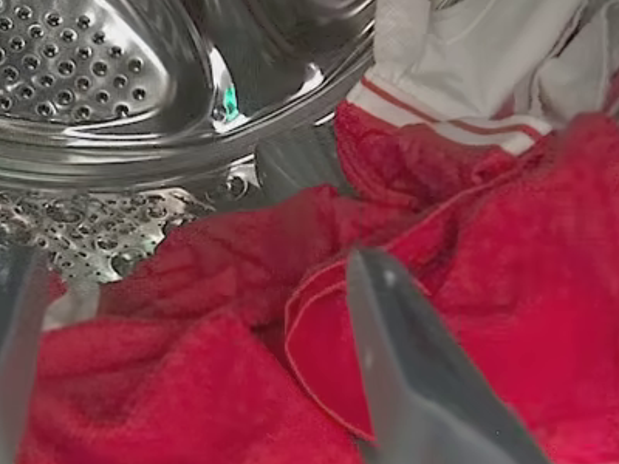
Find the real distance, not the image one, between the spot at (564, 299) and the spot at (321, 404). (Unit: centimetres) roughly 7 cm
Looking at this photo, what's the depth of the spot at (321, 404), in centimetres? roughly 22 cm
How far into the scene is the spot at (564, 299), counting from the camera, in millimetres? roughly 206 mm
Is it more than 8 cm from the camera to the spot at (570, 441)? yes
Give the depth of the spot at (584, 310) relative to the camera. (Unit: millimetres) roughly 202 mm
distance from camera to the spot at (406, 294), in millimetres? roughly 91 mm
